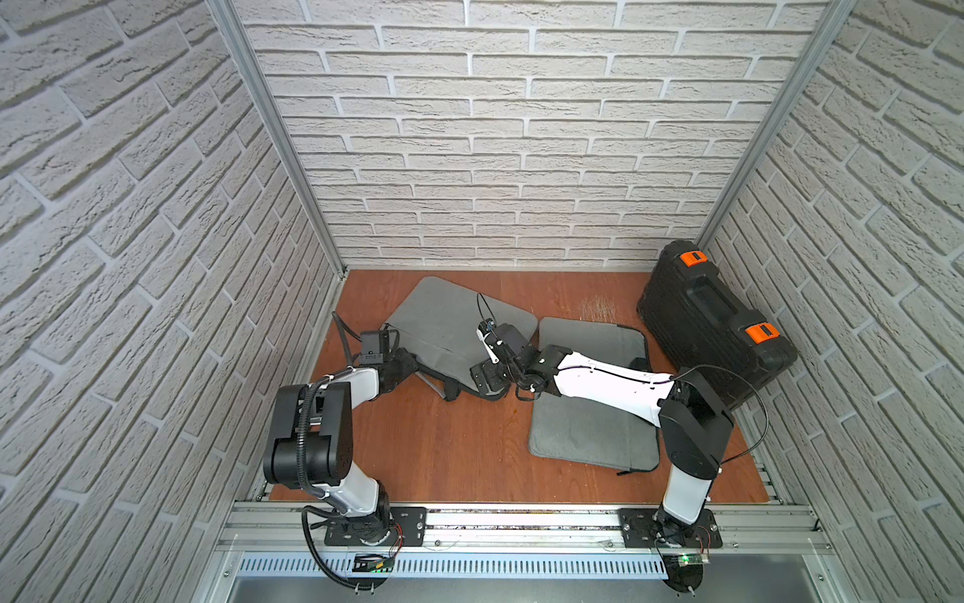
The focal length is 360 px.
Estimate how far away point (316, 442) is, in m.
0.470
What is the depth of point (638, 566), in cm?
71.9
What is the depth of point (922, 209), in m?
0.568
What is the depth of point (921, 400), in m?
0.574
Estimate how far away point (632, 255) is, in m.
1.237
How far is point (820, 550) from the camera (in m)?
0.744
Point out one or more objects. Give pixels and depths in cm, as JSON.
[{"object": "aluminium base rail", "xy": [454, 528], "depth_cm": 76.5}, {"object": "black plastic tool case", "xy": [689, 311], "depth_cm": 87.7}]
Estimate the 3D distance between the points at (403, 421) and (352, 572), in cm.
30.8
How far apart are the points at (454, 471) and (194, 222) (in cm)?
71.5
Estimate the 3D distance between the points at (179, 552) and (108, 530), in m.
0.169
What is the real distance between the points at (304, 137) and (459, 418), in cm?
81.0
